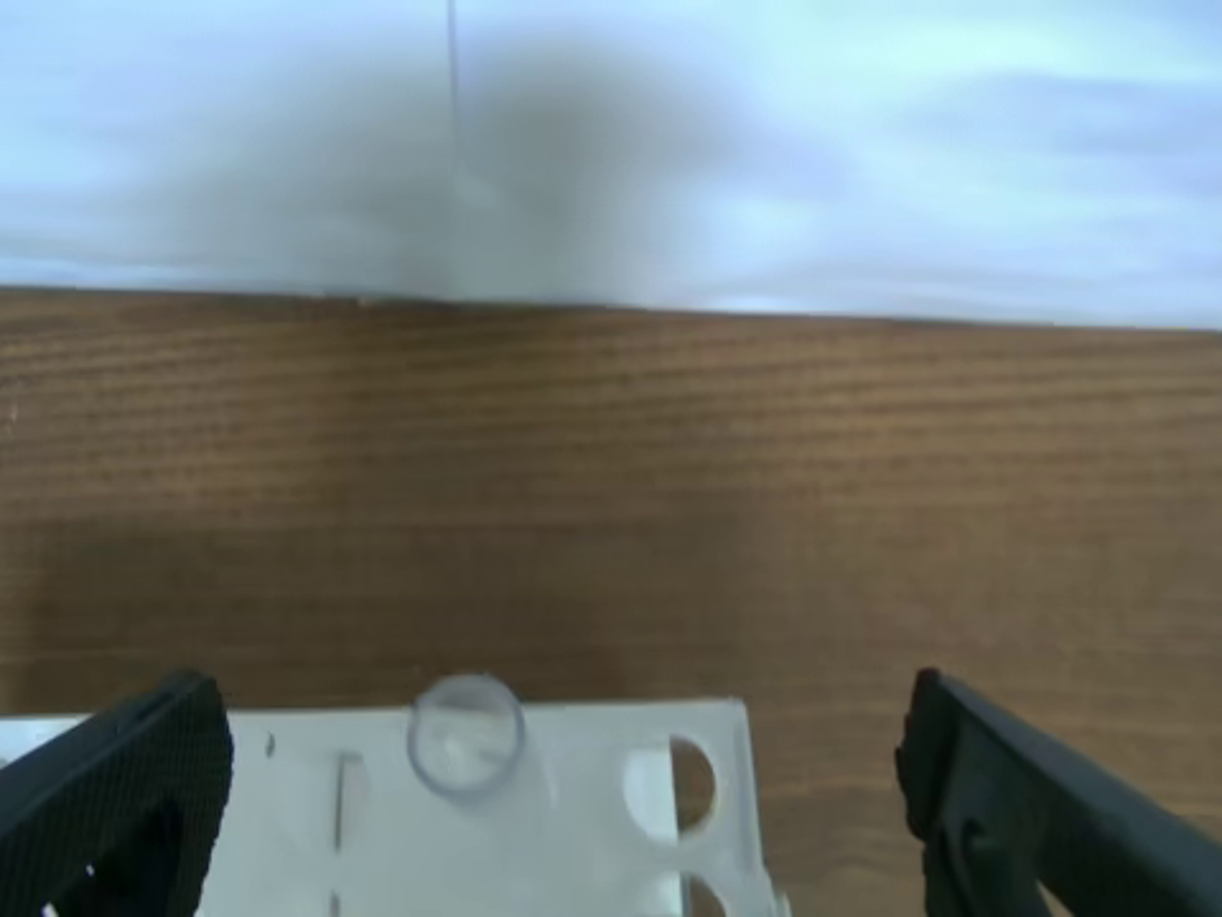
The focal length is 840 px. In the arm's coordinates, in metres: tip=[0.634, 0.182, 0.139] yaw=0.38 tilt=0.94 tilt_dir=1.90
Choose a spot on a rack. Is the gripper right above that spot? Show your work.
Rack: pixel (591, 790)
Going straight down, the gripper lands at: (541, 768)
Offset right in the picture ≈ 0.009 m
Offset up in the picture ≈ -0.004 m
Picture right, in the arm's axes = (cos(yaw), sin(yaw)) = (cos(0.38), sin(0.38)) = (0.929, 0.371)
Picture up, in the arm's axes = (-sin(yaw), cos(yaw)) = (-0.371, 0.929)
Move = offset right * picture right + offset up * picture up = 0.009 * (0.929, 0.371) + (-0.004) * (-0.371, 0.929) = (0.010, 0.000) m
New position = tip + move = (0.634, 0.182) + (0.010, 0.000) = (0.644, 0.182) m
Length of the move = sqrt(0.010^2 + 0.000^2) = 0.010 m
Lined up (within 0.02 m)? 0.010 < 0.02, so yes
